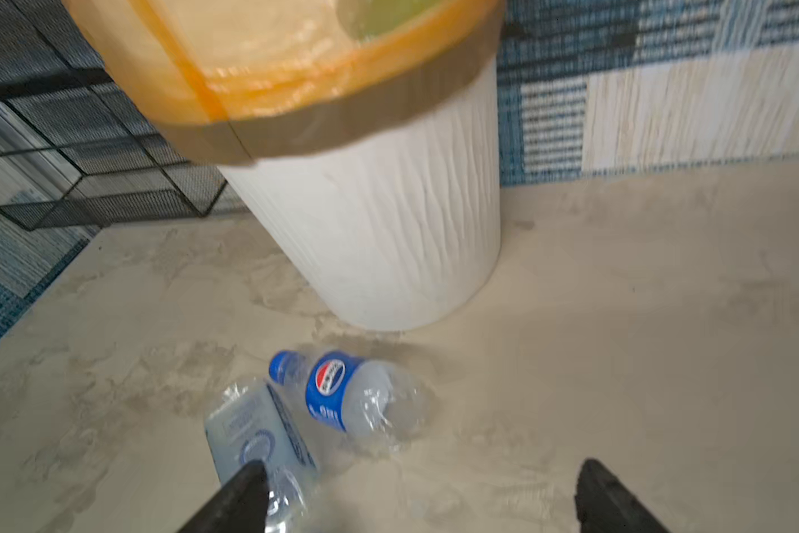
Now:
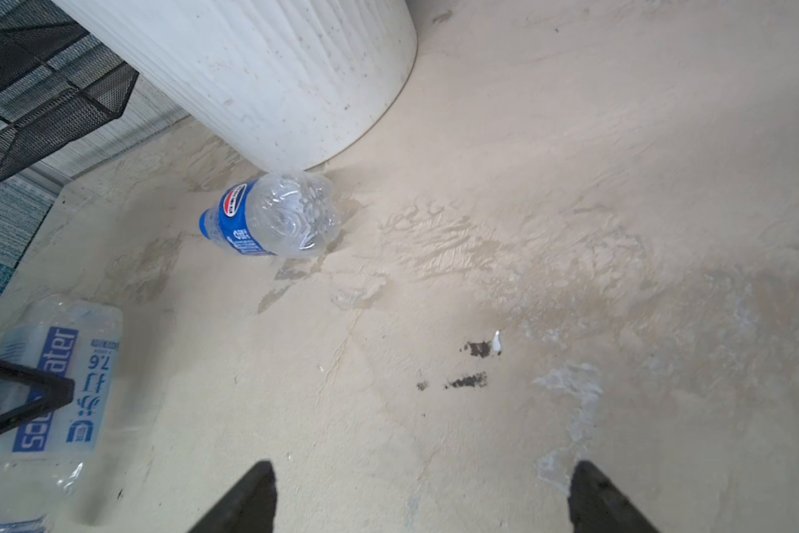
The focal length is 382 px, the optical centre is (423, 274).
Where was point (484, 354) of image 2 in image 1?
out of view
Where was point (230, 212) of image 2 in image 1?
[324, 389]
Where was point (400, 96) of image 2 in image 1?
[481, 291]
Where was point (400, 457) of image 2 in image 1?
out of view
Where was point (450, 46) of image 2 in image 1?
[532, 259]
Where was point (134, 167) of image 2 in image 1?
[188, 242]
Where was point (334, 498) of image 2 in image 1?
out of view
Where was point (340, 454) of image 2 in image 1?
out of view
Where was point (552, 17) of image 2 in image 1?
[629, 273]
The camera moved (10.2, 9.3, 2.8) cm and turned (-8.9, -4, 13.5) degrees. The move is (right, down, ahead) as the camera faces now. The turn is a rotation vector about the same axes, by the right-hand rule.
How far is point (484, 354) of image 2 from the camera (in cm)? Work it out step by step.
Same point in image 1: out of view, so can't triangulate
Depth: about 21.2 cm
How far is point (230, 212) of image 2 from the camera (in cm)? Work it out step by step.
Same point in image 1: (324, 389)
Lens distortion: small
With the camera's turn undone = (324, 389) rotated by (8.9, 4, -13.5) degrees = (376, 342)
Parallax in x = 376 - 230 = 146 px
Pixels from centre = 376 - 423 = -47 px
Depth = (focal length * move right - pixels from centre * move ahead) / parallax = (382 * 10.2 - (-47) * 2.8) / 146 = (3896.4 - (-131.6)) / 146 = 4028 / 146 = 27.6 cm
